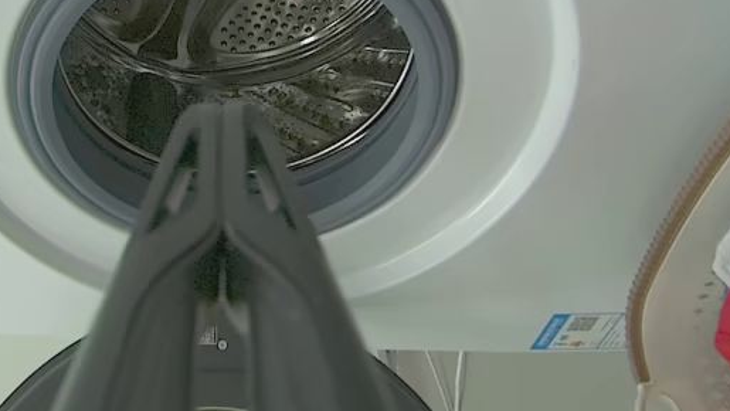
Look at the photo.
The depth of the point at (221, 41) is 915 mm.
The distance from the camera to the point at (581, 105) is 557 mm.
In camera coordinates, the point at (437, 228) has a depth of 669 mm.
